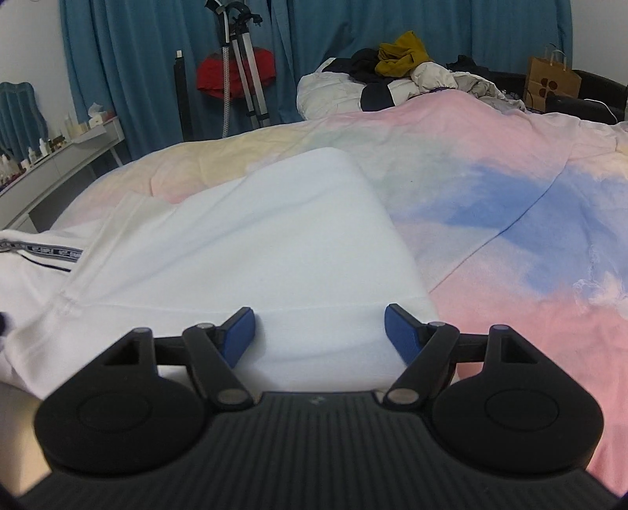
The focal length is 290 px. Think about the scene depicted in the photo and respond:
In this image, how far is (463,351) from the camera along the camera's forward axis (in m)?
0.08

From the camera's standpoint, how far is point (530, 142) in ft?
1.10

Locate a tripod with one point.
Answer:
[243,71]

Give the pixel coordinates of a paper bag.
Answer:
(552, 82)

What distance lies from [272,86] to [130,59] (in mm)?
872

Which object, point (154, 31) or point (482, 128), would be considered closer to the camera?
point (482, 128)

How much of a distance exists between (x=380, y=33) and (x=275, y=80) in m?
0.56

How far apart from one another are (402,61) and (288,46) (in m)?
0.56

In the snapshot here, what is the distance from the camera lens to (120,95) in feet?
3.98

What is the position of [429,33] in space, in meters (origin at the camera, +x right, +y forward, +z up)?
(0.528, 1.054, 1.074)

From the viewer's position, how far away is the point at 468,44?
1068 mm

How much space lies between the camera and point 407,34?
100.8 cm

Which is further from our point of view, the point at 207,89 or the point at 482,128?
the point at 207,89

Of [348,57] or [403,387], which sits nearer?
[403,387]

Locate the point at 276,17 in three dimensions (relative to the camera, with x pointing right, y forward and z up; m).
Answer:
(-0.210, 1.034, 1.116)

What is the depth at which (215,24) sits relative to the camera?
1044 millimetres

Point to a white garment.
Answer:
(243,243)

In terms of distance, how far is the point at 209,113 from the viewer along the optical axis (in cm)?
134.1

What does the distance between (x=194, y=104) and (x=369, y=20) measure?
0.98 m

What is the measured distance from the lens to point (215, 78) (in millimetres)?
1201

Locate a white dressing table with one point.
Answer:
[59, 169]
